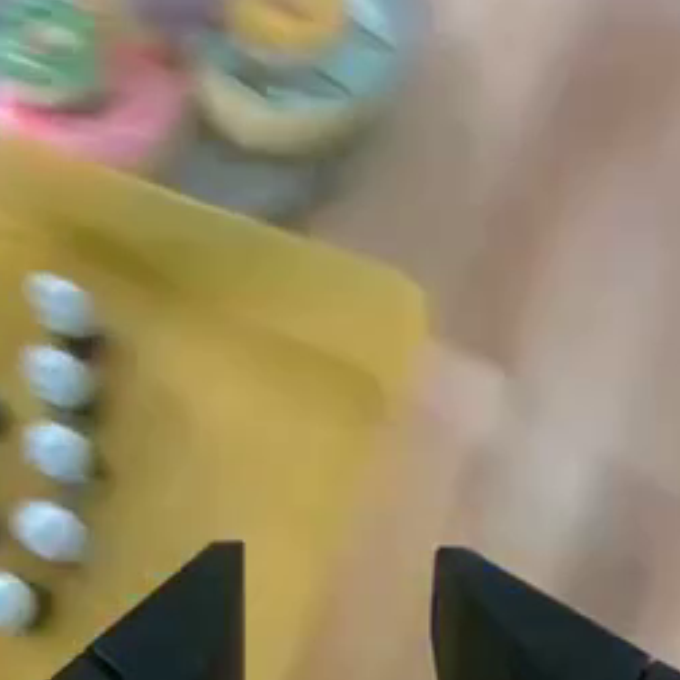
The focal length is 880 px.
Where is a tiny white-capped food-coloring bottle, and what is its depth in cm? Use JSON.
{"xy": [47, 527], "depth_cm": 29.0}
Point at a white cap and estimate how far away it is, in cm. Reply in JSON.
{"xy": [1, 597], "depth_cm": 28.3}
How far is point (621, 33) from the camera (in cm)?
37.3
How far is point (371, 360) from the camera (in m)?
0.332
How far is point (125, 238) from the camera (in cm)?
33.4
